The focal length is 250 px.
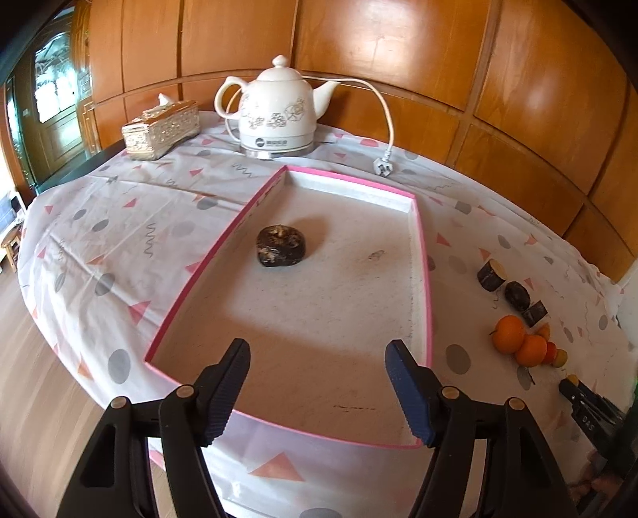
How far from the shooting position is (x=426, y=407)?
67mm

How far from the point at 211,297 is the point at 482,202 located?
49.4 centimetres

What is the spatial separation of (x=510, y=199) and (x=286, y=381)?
0.58 meters

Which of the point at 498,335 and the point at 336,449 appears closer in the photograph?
the point at 336,449

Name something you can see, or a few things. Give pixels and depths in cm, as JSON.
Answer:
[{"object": "white electric kettle", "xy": [275, 110], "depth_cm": 33.0}, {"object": "gold tissue box", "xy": [160, 130], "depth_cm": 36.6}, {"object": "pink-rimmed white tray", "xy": [419, 247], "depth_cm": 23.4}, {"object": "dark lumpy fruit", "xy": [281, 246], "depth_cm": 21.4}]

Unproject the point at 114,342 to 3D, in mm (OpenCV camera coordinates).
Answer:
(-178, 57, 155)

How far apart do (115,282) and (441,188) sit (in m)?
0.52

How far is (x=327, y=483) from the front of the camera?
0.12 m

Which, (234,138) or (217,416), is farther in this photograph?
(234,138)

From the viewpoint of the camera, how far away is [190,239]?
24.7 cm

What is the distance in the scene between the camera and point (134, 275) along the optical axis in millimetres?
204

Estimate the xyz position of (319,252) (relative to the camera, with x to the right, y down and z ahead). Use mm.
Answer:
(3, -26, 246)

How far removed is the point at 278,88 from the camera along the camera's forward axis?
0.31m

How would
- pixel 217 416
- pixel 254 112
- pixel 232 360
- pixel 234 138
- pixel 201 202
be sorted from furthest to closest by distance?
pixel 234 138 → pixel 254 112 → pixel 201 202 → pixel 232 360 → pixel 217 416

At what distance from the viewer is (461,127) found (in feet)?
1.19

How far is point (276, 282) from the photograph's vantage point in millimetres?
216

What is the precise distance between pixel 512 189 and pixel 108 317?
713 mm

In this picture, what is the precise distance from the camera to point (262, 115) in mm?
336
